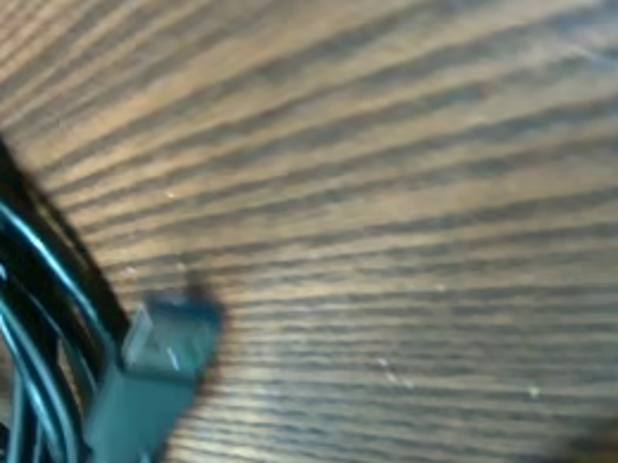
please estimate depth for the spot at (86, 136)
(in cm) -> Roughly 12.2 cm.
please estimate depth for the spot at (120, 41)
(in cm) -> Roughly 10.6 cm.
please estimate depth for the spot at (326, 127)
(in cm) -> Roughly 8.9 cm.
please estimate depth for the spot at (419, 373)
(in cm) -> Roughly 9.5 cm.
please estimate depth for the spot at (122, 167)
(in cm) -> Roughly 11.9 cm.
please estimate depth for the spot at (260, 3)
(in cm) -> Roughly 8.8 cm.
